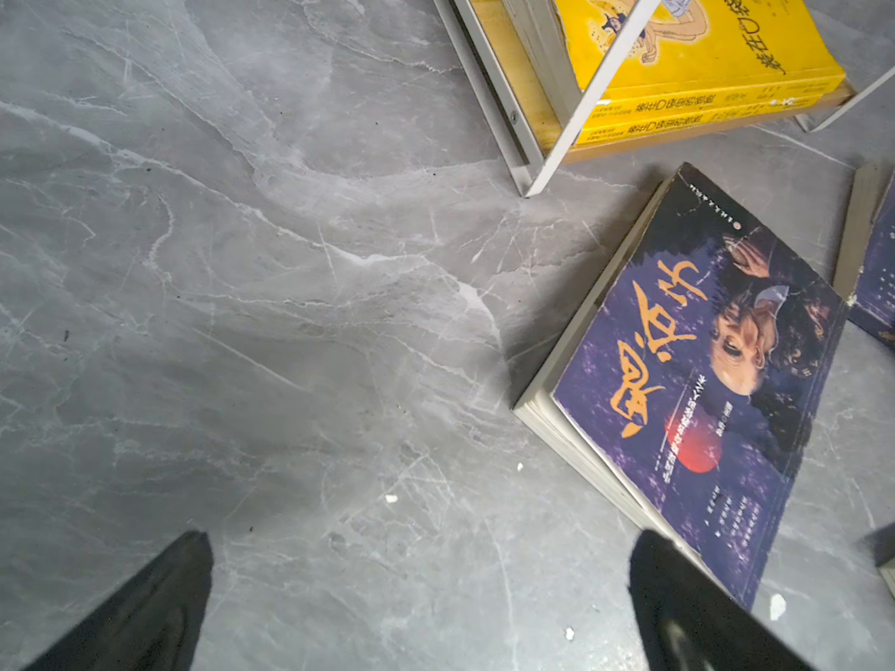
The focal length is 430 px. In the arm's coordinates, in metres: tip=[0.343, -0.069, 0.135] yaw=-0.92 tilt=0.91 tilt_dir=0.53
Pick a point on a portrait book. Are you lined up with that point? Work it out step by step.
Portrait book: pixel (671, 396)
Spot straight below the gripper: (380, 541)
Offset right in the image ≈ 0.153 m
Offset up in the image ≈ 0.064 m
Image right, in the arm's axes = (cos(yaw), sin(yaw)) = (cos(-0.92), sin(-0.92)) = (0.606, -0.796)
Image up, in the arm's axes = (-sin(yaw), cos(yaw)) = (0.796, 0.606)
Move = offset right × image right + offset up × image up = 0.153 × (0.606, -0.796) + 0.064 × (0.796, 0.606) = (0.144, -0.083) m
Target = tip + move = (0.343, -0.069) + (0.144, -0.083) = (0.487, -0.152) m
Length of the move = √(0.144² + (-0.083)²) = 0.166 m
Lined up (within 0.02 m)? 0.166 ≥ 0.02, so no
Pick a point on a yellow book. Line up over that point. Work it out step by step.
Yellow book: pixel (730, 43)
Spot straight below the gripper: (380, 541)
Offset right in the image ≈ 0.215 m
Offset up in the image ≈ 0.275 m
Image right, in the arm's axes = (cos(yaw), sin(yaw)) = (cos(-0.92), sin(-0.92)) = (0.606, -0.796)
Image up, in the arm's axes = (-sin(yaw), cos(yaw)) = (0.796, 0.606)
Move = offset right × image right + offset up × image up = 0.215 × (0.606, -0.796) + 0.275 × (0.796, 0.606) = (0.349, -0.004) m
Target = tip + move = (0.343, -0.069) + (0.349, -0.004) = (0.692, -0.073) m
Length of the move = √(0.349² + (-0.004)²) = 0.349 m
Lined up already (within 0.02 m)? 0.349 ≥ 0.02, so no
